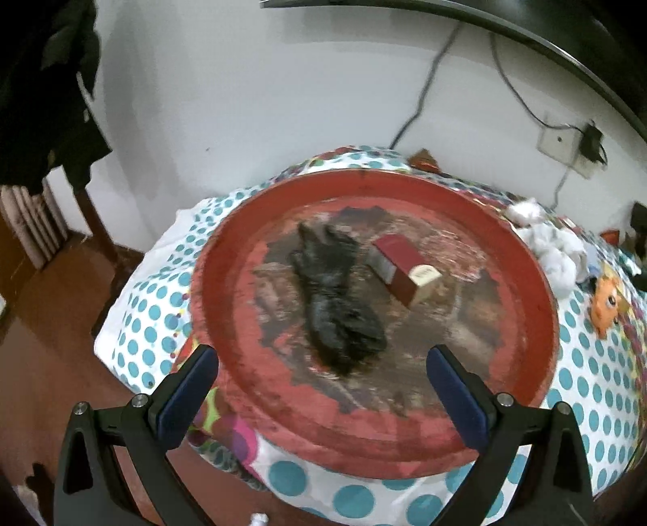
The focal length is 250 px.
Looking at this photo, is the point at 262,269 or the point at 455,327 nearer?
the point at 455,327

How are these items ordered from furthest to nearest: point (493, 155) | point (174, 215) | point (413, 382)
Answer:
point (174, 215) → point (493, 155) → point (413, 382)

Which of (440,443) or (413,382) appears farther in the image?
(413,382)

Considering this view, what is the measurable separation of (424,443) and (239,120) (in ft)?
2.032

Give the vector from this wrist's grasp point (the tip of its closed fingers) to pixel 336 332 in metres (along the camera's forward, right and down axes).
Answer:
(0.017, 0.009, 0.000)

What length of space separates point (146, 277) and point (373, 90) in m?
0.553

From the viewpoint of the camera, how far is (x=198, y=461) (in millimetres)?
559

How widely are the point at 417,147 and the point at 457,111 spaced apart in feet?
0.363

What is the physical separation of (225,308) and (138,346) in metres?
0.235

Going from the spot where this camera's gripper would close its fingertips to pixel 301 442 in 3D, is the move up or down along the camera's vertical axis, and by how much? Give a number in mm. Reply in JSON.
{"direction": "down", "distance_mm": 43}

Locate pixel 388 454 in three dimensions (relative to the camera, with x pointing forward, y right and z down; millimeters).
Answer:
(118, 40, 108)

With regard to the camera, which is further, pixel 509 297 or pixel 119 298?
pixel 119 298

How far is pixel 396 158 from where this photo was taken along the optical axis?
0.381 metres

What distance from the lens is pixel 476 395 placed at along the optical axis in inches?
2.63

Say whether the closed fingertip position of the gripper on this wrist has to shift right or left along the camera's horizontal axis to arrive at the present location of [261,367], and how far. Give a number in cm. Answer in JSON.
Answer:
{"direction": "left", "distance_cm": 4.3}

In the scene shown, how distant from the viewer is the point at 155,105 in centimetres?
45.2

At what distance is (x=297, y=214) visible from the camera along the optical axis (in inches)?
11.62

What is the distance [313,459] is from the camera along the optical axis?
9.2cm

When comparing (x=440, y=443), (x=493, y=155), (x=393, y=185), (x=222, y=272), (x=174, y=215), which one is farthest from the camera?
(x=174, y=215)

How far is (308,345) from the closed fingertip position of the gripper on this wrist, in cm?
5.0

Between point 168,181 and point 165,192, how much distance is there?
0.055 meters

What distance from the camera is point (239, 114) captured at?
450 millimetres

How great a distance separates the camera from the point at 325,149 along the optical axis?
1.535ft

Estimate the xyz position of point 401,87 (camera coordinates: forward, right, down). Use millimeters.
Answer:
(332, 139, -332)

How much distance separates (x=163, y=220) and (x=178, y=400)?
0.943 m

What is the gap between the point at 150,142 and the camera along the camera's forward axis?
1.798 feet

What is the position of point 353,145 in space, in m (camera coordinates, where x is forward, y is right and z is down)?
(0.402, 0.055, -0.231)
